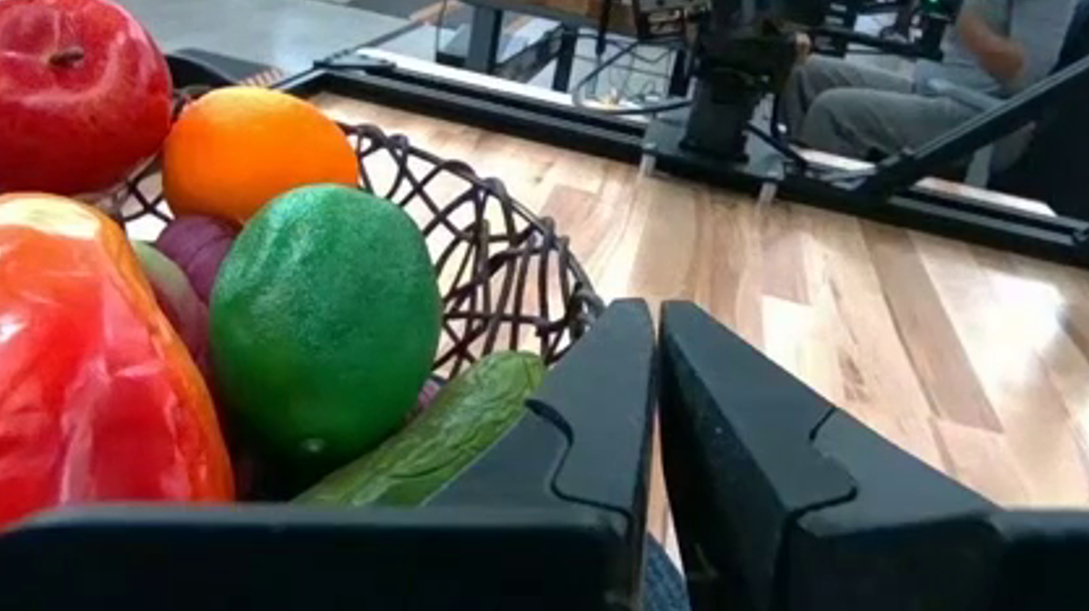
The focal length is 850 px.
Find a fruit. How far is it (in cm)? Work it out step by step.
Pixel: (257, 147)
Edge pixels: (164, 177), (333, 121)
Apparent size = sqrt((333 - 164)**2 + (177 - 121)**2) = 178 px
True size ~ 6.9 cm
Depth = focal length * true size / apparent size = 850 * 6.9 / 178 = 32.9 cm
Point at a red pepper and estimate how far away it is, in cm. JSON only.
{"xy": [30, 406], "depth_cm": 17.1}
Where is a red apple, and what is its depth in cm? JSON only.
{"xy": [48, 82], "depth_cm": 29.9}
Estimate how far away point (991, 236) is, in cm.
75.3
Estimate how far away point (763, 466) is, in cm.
6.4
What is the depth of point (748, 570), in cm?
6.7
